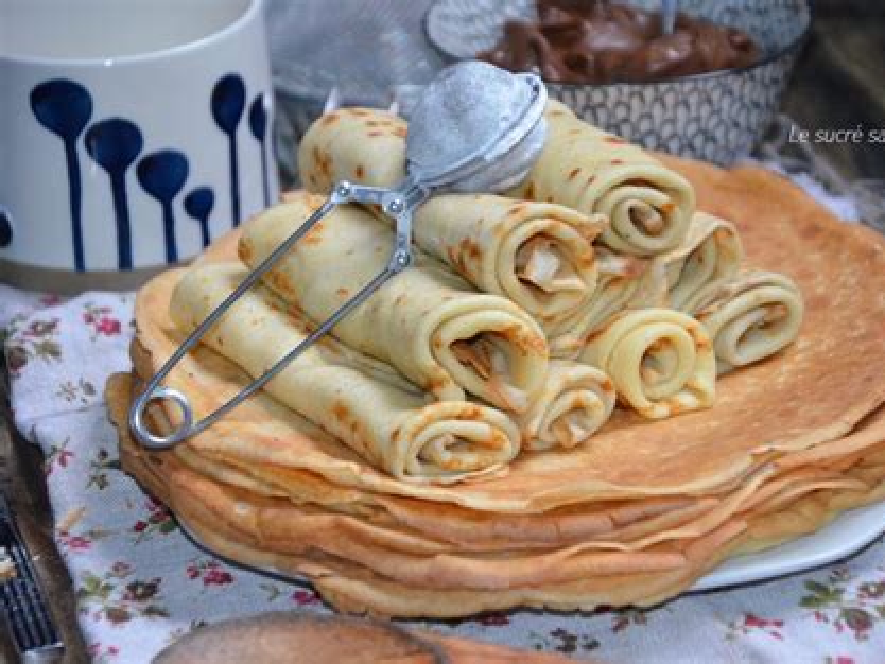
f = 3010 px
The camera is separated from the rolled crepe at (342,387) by 99.7 cm.
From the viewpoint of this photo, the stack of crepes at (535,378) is 98.6 cm away.
